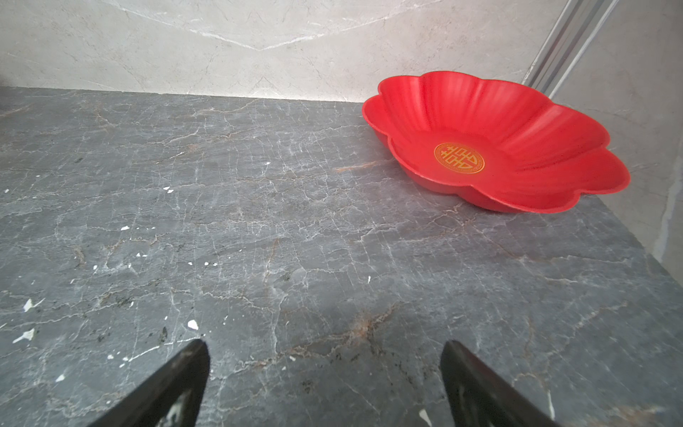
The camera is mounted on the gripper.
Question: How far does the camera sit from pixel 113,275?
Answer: Approx. 195 mm.

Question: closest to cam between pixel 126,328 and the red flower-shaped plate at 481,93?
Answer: Pixel 126,328.

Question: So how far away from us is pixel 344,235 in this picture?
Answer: Approx. 225 mm.

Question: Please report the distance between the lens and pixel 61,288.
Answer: Approx. 187 mm.

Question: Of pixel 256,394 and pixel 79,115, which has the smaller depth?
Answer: Pixel 256,394.

